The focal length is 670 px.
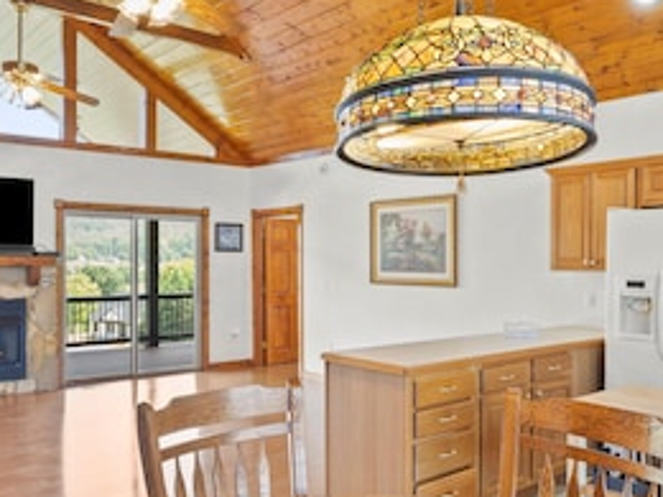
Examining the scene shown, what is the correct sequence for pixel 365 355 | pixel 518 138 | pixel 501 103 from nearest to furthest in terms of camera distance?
1. pixel 501 103
2. pixel 518 138
3. pixel 365 355

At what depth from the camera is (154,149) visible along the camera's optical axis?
780 centimetres

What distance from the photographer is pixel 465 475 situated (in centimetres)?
357

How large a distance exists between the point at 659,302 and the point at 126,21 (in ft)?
12.0

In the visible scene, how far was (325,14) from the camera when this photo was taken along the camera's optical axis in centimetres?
539

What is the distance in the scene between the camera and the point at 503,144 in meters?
1.62

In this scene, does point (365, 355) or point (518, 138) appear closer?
point (518, 138)

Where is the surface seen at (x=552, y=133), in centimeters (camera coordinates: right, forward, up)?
(49, 152, 25)

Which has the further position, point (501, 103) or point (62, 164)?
point (62, 164)

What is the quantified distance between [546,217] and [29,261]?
4987 millimetres

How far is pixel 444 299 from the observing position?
6.46 metres

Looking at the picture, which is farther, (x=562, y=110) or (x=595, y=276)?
(x=595, y=276)

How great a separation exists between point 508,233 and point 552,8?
1.95 meters

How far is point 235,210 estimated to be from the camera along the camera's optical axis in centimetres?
858

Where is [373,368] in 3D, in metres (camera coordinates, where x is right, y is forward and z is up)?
(0.21, 3.41, -0.61)

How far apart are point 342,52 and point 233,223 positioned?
3400 mm

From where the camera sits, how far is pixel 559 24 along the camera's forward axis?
4.76 meters

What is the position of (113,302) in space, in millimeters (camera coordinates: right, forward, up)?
(-2665, 8000, -657)

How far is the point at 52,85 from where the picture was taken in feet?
17.4

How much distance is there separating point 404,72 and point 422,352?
2677 mm

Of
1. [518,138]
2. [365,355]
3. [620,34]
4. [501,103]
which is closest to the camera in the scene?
[501,103]

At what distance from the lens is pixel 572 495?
1.82 m

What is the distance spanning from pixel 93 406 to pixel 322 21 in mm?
4049
